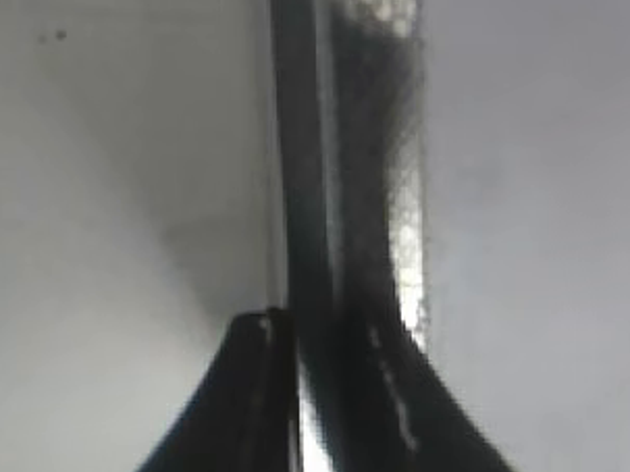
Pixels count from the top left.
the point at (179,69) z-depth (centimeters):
10.9
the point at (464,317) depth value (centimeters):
12.6
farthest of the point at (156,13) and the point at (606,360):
point at (606,360)
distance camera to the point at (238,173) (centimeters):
11.5
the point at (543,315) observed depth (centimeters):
12.8
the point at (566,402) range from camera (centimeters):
13.4
